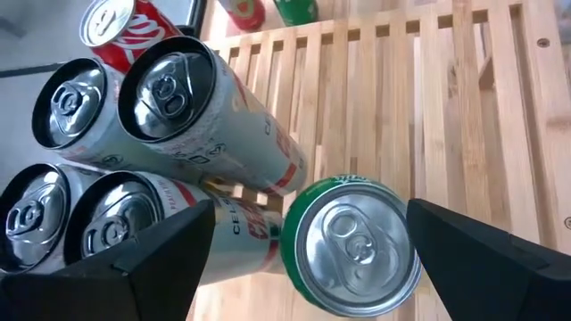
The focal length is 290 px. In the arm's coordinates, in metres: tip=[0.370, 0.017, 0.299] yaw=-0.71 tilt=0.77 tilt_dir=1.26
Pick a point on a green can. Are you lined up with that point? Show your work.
Green can: at (351, 250)
Going straight down, the gripper lands at: (323, 218)
Gap right in the image ≈ 0.010 m
Gap up in the image ≈ -0.013 m
Image right, in the arm's axes = (cos(yaw), sin(yaw)) = (cos(-0.71), sin(-0.71)) = (0.758, -0.652)
Image up, in the arm's axes = (-sin(yaw), cos(yaw)) = (0.652, 0.758)
Move = gap right × image right + gap up × image up = 0.010 × (0.758, -0.652) + (-0.013) × (0.652, 0.758) = (-0.001, -0.016) m
Goal = tip + move = (0.370, 0.017) + (-0.001, -0.016) = (0.369, 0.001) m
Length of the move = √((-0.001)² + (-0.016)²) = 0.016 m
Lined up (within 0.02 m)? 0.016 < 0.02, so yes
